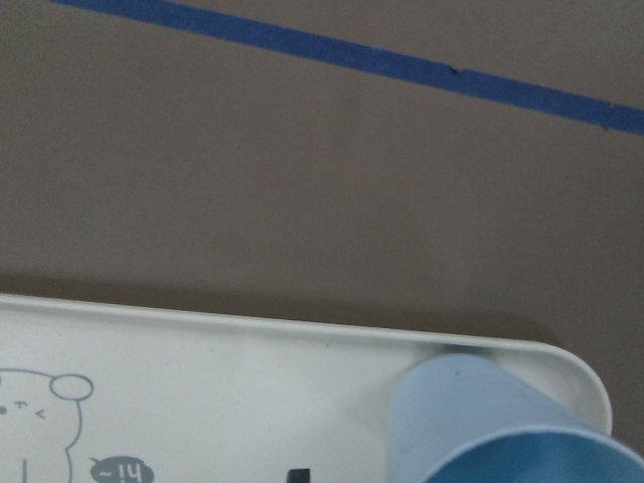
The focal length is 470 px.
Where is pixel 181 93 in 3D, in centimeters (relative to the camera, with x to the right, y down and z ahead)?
(-5.9, -6.3, 19.5)

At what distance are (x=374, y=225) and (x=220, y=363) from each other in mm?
90

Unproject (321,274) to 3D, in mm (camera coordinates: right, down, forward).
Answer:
(0, 13, 203)

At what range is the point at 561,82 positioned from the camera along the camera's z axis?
0.193m

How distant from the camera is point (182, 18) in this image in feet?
0.629

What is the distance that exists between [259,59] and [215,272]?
9.1 cm

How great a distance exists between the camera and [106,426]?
0.208m

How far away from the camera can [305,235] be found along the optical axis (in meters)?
0.201

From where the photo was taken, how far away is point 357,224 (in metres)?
0.200

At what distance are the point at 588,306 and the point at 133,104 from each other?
21.3 cm

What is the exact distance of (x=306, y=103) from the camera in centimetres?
19.5

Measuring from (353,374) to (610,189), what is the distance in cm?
13.5

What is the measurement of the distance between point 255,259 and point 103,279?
0.067 metres

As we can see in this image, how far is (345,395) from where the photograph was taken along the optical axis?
0.676 ft

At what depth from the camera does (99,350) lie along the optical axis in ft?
0.673

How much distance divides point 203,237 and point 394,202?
8.3cm

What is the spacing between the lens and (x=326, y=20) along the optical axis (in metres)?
0.191

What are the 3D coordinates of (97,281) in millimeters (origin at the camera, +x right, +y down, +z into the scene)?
(-99, 16, 204)
